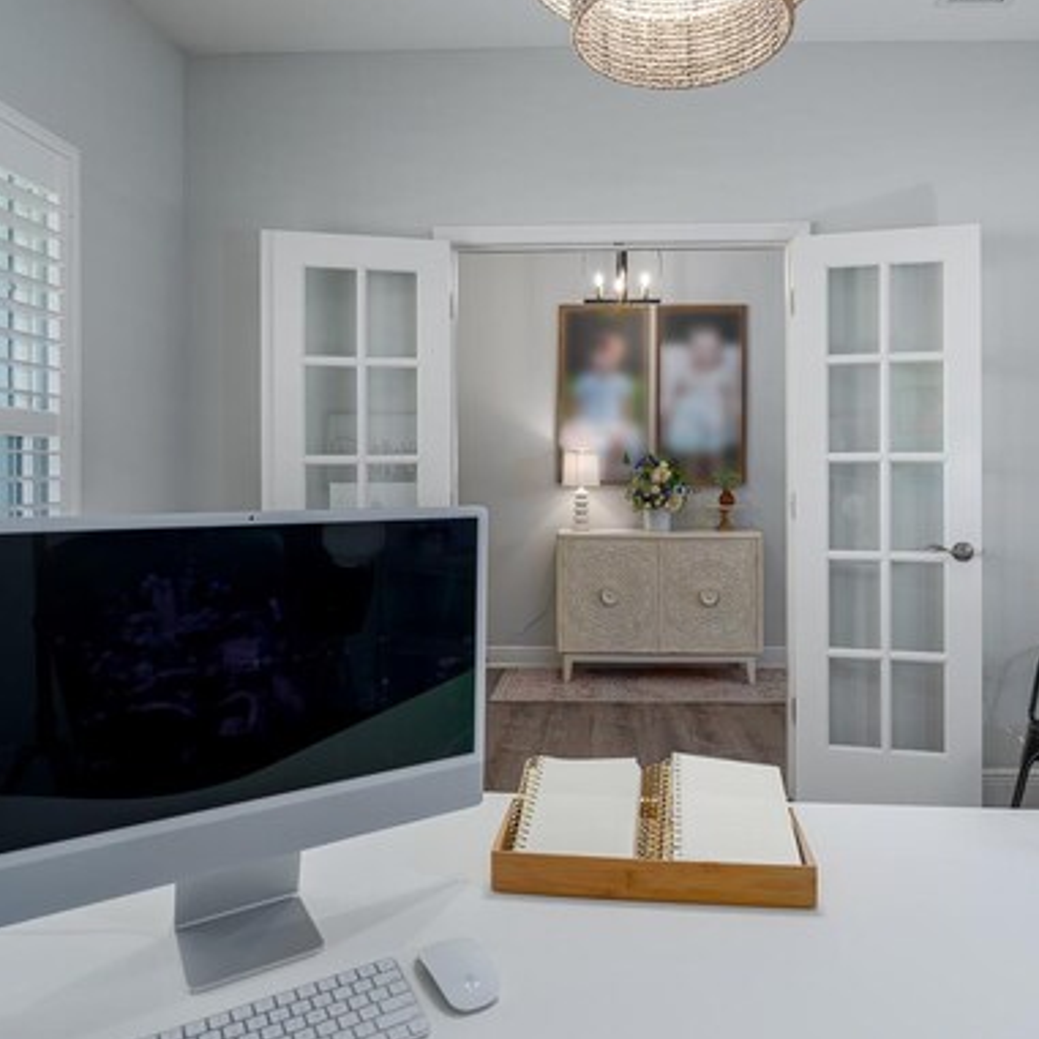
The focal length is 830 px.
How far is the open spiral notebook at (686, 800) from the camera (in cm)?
112.5
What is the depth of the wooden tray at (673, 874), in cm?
101.6
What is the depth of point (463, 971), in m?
0.858
